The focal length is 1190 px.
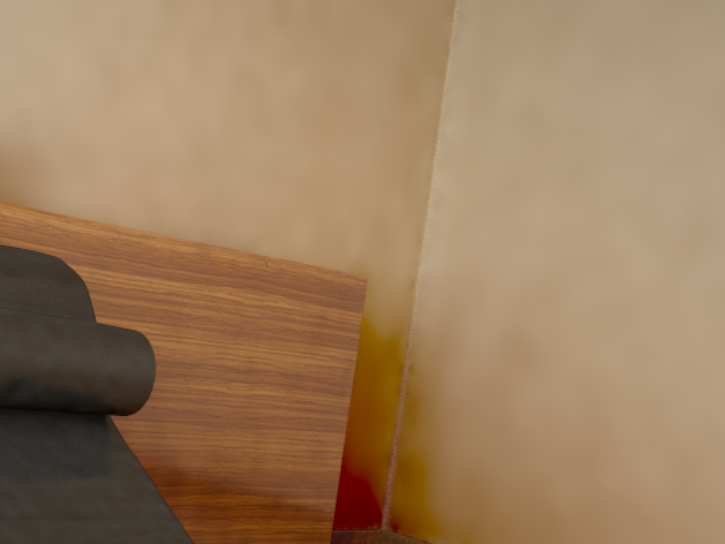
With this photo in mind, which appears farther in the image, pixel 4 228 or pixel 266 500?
pixel 266 500

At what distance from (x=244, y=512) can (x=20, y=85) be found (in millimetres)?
1203

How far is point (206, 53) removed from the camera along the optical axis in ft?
11.0

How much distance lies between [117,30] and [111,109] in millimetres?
214

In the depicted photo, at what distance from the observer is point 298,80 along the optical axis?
3.64 metres

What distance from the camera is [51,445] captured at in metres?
1.64

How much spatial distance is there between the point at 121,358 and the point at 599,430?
7.42 feet

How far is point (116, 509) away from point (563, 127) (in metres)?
2.60

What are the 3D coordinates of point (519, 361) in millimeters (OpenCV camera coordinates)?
(493, 281, 3873)

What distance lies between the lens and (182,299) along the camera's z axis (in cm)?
278

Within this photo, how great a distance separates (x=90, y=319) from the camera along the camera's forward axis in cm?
184

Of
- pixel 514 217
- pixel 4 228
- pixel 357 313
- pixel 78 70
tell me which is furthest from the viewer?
pixel 514 217

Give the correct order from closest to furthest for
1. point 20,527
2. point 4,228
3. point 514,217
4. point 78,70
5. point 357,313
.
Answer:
point 20,527
point 4,228
point 78,70
point 357,313
point 514,217

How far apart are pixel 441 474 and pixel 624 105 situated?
1.33 meters

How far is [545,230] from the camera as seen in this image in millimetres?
3873

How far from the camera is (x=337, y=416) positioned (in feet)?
10.6

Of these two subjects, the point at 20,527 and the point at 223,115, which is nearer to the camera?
the point at 20,527

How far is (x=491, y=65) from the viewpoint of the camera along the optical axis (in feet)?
13.4

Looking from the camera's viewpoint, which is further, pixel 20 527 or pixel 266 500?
pixel 266 500

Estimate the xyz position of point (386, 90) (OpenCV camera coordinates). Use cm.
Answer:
(8, -60, 396)

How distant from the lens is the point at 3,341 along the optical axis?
1.54m

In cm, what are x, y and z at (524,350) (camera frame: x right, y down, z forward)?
(51, 25, 386)

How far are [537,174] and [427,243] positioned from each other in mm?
469
